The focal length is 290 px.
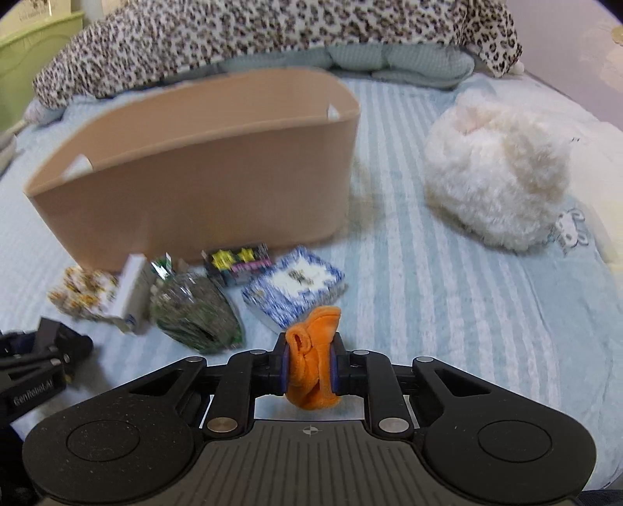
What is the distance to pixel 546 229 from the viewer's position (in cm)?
22.5

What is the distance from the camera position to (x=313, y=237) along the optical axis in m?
0.25

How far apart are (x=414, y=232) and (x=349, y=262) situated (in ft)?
0.25

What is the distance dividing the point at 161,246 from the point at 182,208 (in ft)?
0.15

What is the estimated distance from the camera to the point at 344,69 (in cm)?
69.0

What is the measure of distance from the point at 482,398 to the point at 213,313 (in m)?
0.17

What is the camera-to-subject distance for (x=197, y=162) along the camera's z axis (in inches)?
6.47

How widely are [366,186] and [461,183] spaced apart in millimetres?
113

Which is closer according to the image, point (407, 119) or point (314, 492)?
point (314, 492)

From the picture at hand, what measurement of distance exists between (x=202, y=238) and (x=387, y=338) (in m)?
0.16

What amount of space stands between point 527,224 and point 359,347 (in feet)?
0.67

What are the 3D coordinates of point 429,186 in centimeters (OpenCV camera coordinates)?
(11.6, -8.4, 25.7)

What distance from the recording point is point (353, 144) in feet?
0.64

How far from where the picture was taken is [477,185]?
226 millimetres

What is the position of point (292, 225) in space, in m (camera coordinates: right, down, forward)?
(-0.014, -0.038, 0.231)

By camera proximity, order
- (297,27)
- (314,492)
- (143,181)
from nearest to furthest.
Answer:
(314,492) → (143,181) → (297,27)

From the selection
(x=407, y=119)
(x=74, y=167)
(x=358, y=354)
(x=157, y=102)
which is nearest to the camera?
(x=358, y=354)

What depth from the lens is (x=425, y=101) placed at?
1.763 ft

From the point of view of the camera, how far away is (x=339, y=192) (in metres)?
0.22

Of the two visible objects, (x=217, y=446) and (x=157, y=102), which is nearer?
(x=217, y=446)

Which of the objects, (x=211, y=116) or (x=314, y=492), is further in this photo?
(x=211, y=116)

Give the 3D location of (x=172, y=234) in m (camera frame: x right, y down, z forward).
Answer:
(-0.107, -0.031, 0.209)

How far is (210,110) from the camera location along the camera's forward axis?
30.8 cm
